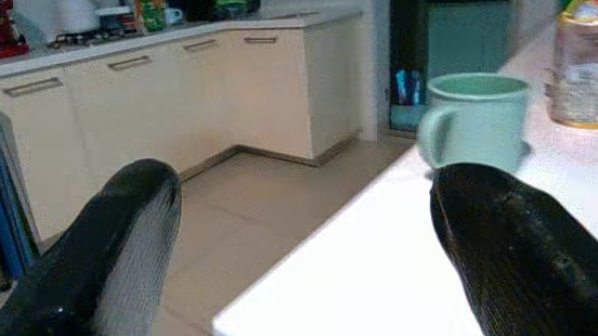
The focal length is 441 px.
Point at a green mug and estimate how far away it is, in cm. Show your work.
Position in the image: (476, 119)
Endpoints: (421, 118), (524, 124)
Size in pixels = sqrt((524 - 421)^2 + (124 - 118)^2) = 103 px
Physical size: about 7.5 cm
Distance from the camera = focal length * physical size / size in pixels = 441 * 7.5 / 103 = 32.1 cm
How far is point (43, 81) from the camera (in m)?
1.503
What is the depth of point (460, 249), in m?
0.088
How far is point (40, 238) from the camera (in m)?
1.559
